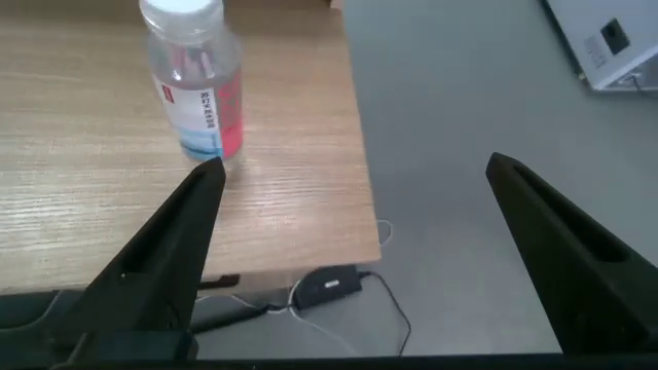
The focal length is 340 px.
is point x=120, y=58 more distant from the lens than point x=78, y=204
Write 1 for yes and 0 for no. Answer: 1
Quick one: depth of point x=279, y=179? Roughly is fine. Tell me briefly. Answer: Approximately 0.38m.
Please estimate how far point x=98, y=135 lies from point x=120, y=58. Roughly is fine. Tell me briefly. Answer: Roughly 0.09m.
Distance between point x=232, y=212 and point x=170, y=65 please
Roughly is fine. Tell me briefly. Answer: About 0.19m, straight-line.
Less than 0.4m between the lens and point x=170, y=65? Write 1 for yes and 0 for no. Answer: 1
How much distance separates the camera from point x=258, y=334? Roughly is fine. Answer in a sentence. Answer: It's roughly 0.96m from the lens.
How far does the camera sit from point x=232, y=212? Roughly is fine. Tell me briefly. Answer: Somewhere near 0.35m.
